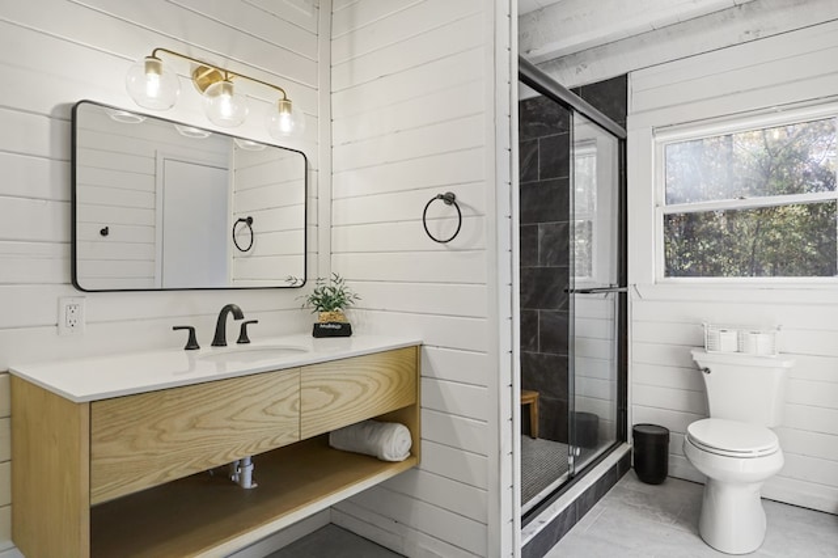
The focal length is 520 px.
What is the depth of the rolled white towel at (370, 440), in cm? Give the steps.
Opposite edges: (328, 434), (411, 445)
True size ~ 32.4 cm
Size in pixels = sqrt((411 - 328)**2 + (445 - 434)**2) = 84 px
Distance = focal length * true size / size in pixels = 520 * 32.4 / 84 = 200.6 cm
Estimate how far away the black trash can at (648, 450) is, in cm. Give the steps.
Opposite edges: (650, 424), (650, 484)
True size ~ 33.4 cm
Size in pixels = 484 - 424 = 60 px
Distance = focal length * true size / size in pixels = 520 * 33.4 / 60 = 289.5 cm
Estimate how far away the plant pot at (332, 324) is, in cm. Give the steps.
Opposite edges: (312, 327), (352, 327)
True size ~ 16.3 cm
Size in pixels = 352 - 312 = 40 px
Distance = focal length * true size / size in pixels = 520 * 16.3 / 40 = 211.9 cm
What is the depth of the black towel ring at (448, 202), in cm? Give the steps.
Opposite edges: (442, 192), (442, 244)
True size ~ 19.6 cm
Size in pixels = 244 - 192 = 52 px
Distance = focal length * true size / size in pixels = 520 * 19.6 / 52 = 196.0 cm
